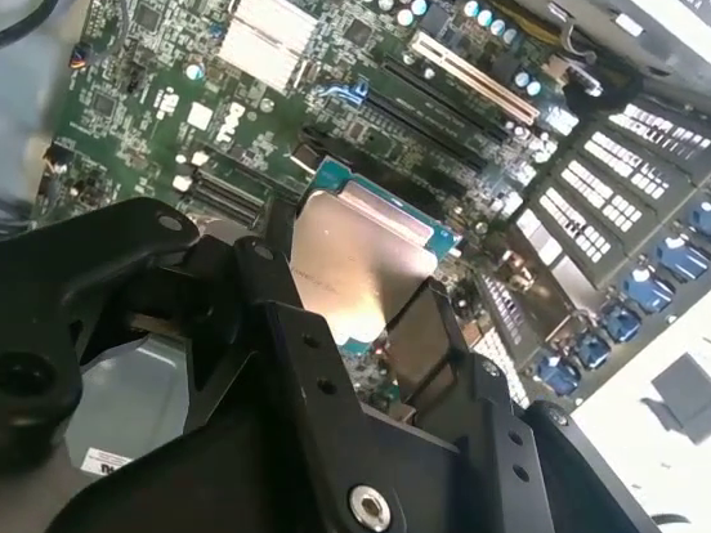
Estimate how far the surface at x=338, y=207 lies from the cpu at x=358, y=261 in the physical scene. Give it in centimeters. 1.6
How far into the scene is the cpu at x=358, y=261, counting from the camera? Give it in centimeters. 14.2
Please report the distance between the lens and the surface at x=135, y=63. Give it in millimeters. 294
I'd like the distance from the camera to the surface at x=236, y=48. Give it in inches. 11.3
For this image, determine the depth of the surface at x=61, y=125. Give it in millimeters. 310
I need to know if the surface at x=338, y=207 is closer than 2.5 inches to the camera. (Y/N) N
